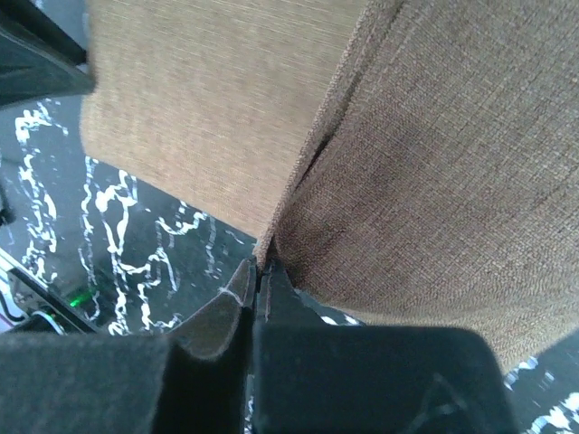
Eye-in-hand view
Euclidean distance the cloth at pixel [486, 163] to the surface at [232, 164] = 142 mm
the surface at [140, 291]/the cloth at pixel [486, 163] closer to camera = the cloth at pixel [486, 163]
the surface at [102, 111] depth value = 284 mm
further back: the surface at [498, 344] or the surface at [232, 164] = the surface at [232, 164]
